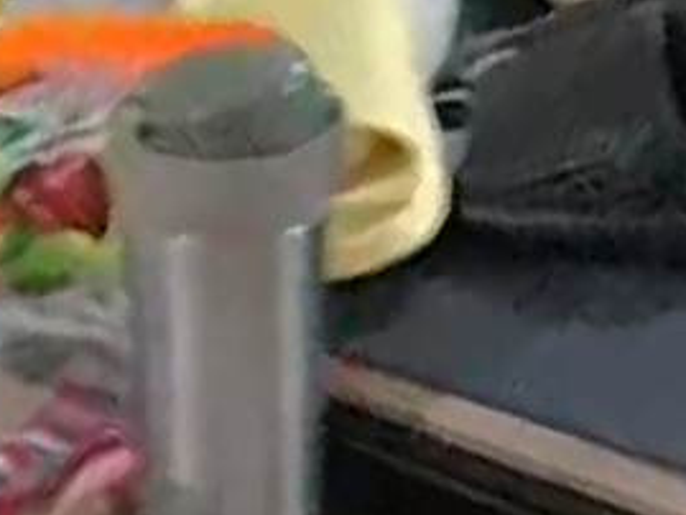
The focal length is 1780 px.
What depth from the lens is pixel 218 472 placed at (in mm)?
588

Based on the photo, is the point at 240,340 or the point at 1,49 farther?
the point at 1,49

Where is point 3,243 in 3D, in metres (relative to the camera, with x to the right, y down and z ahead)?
(-0.126, -0.005, 0.661)

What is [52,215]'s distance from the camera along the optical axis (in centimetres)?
63.9

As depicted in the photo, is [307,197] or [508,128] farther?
[508,128]

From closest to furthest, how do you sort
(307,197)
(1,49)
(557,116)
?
1. (307,197)
2. (1,49)
3. (557,116)

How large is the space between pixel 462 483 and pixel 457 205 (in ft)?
0.49

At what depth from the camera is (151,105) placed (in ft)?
1.76

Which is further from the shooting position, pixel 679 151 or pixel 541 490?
pixel 679 151

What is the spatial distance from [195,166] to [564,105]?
204 millimetres

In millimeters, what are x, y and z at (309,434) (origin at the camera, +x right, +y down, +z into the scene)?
(-11, 59, 596)

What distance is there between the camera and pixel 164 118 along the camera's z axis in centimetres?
53.7

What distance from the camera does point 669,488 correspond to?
561mm

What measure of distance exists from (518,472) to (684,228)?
0.16 meters

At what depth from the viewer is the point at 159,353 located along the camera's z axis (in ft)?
1.88

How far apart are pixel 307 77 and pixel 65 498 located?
0.19 m

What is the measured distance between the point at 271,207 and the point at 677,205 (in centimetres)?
20.8

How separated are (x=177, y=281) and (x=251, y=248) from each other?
0.03m

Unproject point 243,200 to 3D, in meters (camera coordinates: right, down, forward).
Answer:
(-0.031, -0.018, 0.548)

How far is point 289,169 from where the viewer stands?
0.55 metres

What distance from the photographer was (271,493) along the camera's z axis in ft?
1.95

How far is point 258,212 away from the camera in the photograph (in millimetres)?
550

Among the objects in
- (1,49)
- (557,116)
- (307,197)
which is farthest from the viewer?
(557,116)
